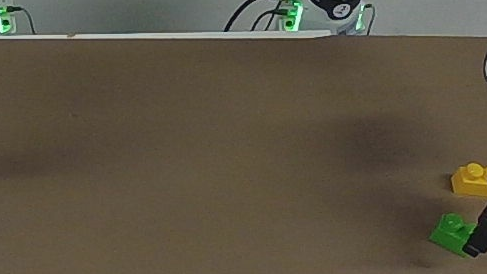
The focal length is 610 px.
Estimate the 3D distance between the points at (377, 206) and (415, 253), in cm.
9.6
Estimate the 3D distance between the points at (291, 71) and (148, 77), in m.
0.28
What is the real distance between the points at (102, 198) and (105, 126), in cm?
15.3
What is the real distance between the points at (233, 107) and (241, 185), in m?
0.17
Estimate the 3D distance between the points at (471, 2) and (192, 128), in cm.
142.9
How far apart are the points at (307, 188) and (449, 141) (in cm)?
28.6
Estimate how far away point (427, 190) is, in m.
1.03
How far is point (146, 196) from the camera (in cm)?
102.5
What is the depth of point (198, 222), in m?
1.00
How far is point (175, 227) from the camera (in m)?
0.99
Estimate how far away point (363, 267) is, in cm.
96.1
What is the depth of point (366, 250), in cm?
97.4
